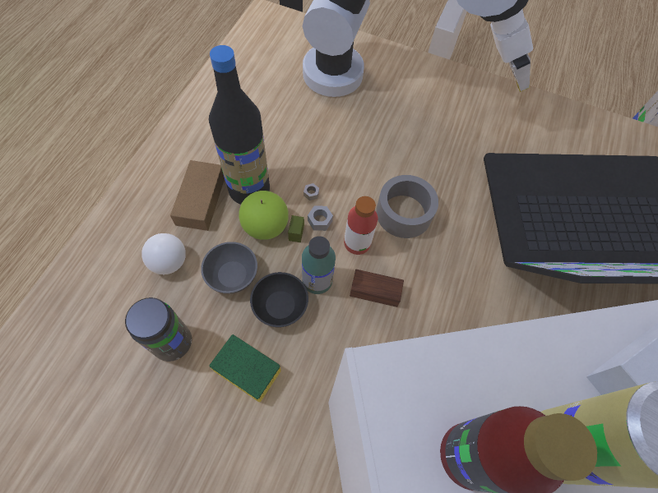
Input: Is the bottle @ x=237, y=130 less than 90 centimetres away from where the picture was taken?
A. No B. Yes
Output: B
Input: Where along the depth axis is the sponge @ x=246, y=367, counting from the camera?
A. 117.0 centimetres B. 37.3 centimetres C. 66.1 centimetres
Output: C
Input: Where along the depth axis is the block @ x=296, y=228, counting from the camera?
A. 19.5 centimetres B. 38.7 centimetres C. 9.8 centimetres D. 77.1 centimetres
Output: D
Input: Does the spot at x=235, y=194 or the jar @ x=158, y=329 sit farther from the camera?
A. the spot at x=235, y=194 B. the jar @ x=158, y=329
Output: A
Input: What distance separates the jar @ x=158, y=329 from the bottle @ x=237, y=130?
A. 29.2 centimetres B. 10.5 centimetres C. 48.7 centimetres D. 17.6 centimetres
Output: A
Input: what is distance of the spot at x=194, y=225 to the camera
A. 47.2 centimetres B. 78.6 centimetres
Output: B
